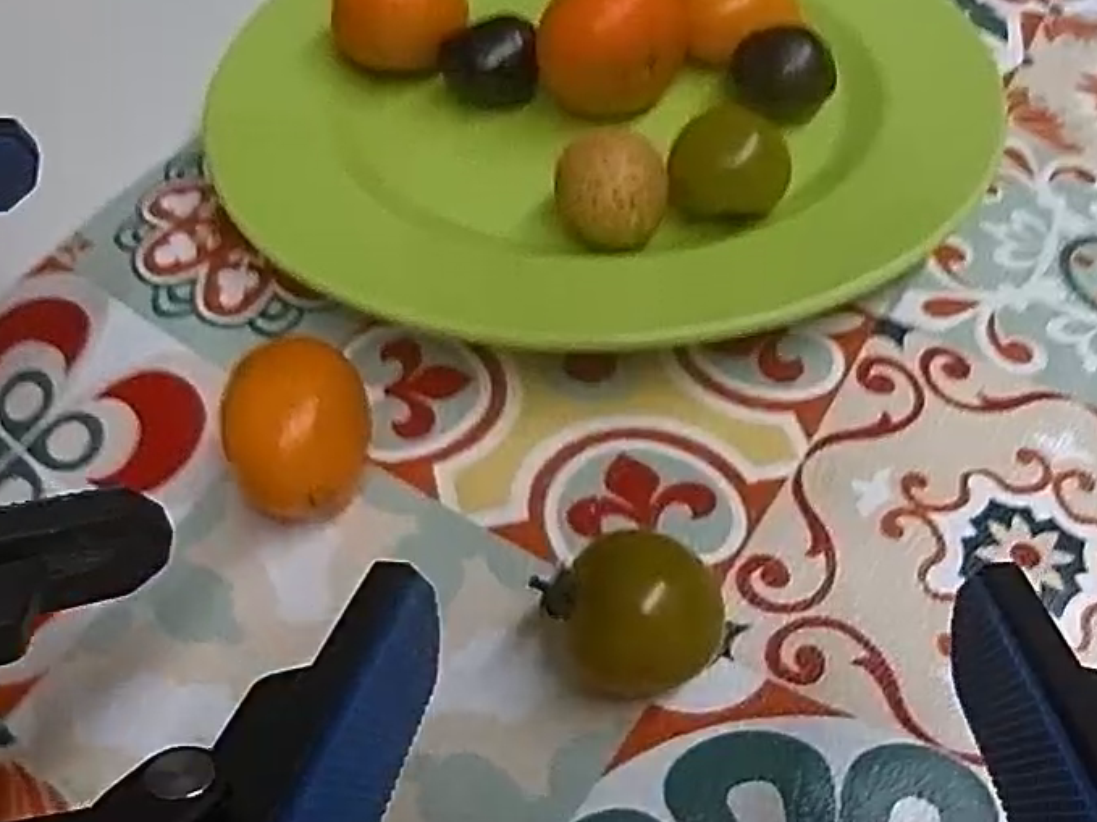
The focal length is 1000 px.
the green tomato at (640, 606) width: 1.0 in.
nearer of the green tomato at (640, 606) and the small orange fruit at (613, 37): The green tomato.
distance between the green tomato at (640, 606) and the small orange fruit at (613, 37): 5.7 in.
